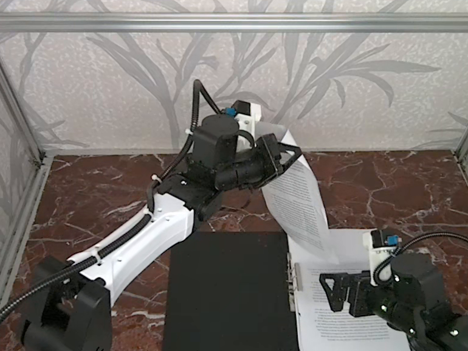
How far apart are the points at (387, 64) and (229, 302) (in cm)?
67.2
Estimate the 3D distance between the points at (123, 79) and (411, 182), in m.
0.786
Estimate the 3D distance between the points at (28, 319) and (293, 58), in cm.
81.5
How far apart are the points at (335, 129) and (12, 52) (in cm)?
83.5
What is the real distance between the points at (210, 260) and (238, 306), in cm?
12.3
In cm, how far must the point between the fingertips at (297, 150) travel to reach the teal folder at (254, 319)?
36.7
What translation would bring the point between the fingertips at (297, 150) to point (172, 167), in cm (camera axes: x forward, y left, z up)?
-12.0, 21.0, -3.7
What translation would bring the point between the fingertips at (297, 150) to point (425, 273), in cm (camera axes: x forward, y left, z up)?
-19.4, -14.7, -18.7
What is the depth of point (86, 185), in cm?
116.6
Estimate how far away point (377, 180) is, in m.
1.184
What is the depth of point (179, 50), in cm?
104.3
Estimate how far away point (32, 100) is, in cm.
113.1
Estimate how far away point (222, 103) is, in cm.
116.0
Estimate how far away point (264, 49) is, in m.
1.046
